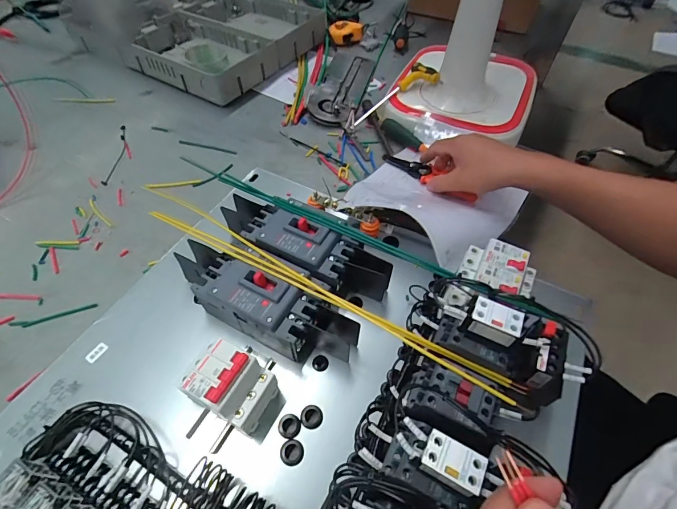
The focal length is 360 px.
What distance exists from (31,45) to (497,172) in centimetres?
109.1

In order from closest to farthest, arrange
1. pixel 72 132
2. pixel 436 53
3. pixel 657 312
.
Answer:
pixel 72 132
pixel 436 53
pixel 657 312

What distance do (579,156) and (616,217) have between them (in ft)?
4.403

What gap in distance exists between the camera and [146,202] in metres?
0.550

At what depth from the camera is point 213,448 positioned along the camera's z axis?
34.6cm

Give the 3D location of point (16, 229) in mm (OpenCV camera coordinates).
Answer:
(-466, -37, 524)

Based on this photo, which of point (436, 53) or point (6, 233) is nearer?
point (6, 233)

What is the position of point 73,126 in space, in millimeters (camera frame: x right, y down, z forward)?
(-487, -234, 665)

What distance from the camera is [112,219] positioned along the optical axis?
0.537 metres

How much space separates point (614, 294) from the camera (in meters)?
1.157

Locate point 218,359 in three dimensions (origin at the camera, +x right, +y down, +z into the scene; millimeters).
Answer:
(-109, 96, 330)

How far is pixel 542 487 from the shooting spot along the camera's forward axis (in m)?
0.183

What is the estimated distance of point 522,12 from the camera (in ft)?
2.789

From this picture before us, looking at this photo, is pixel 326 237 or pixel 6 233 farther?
pixel 6 233

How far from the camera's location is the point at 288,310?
36.9 centimetres

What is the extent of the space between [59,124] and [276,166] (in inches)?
16.48

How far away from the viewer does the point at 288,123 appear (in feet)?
2.205

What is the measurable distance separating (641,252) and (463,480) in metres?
0.354

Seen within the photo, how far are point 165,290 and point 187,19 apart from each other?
72.7cm

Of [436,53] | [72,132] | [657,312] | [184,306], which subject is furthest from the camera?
[657,312]

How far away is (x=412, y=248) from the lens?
1.684 feet

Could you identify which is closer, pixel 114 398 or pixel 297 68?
pixel 114 398

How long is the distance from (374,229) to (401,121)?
0.258 meters
